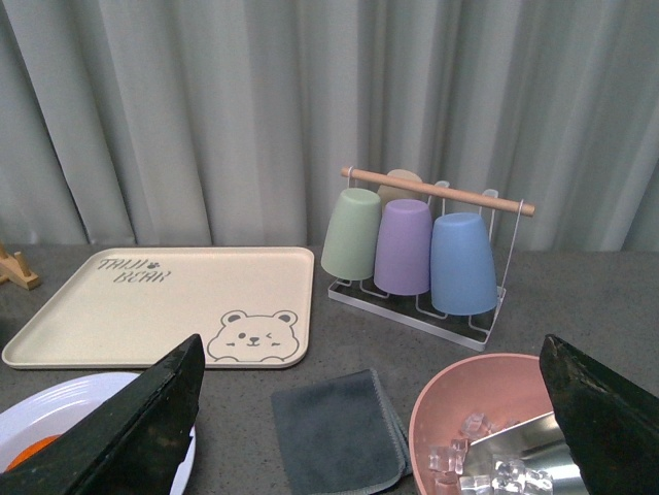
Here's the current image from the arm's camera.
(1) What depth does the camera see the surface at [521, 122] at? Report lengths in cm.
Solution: 67.5
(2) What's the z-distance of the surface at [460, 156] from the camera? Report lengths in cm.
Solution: 69.8
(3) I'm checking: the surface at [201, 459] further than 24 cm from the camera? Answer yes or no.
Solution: yes
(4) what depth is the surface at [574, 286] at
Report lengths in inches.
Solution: 25.2
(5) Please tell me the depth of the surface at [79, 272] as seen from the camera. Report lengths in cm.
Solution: 66.7
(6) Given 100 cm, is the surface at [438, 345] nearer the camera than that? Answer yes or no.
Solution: yes
